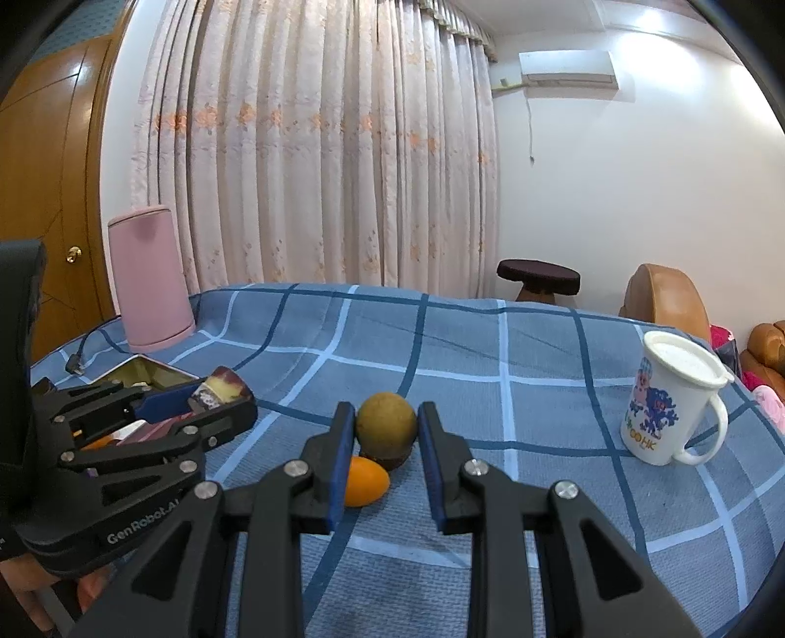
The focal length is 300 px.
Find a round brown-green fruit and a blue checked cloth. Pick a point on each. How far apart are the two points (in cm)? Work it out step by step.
Round brown-green fruit: at (385, 417), depth ≈ 11.0 cm
Blue checked cloth: at (535, 382), depth ≈ 29.7 cm
Offset across the image ≈ 16.7 cm
Depth offset = 29.7 - 11.0 = 18.7 cm
Total distance = √(offset across the image² + depth offset²) = √(16.7² + 18.7²) = 25.1 cm
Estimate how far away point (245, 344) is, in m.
0.406
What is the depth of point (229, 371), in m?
0.157
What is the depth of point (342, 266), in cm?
144.6
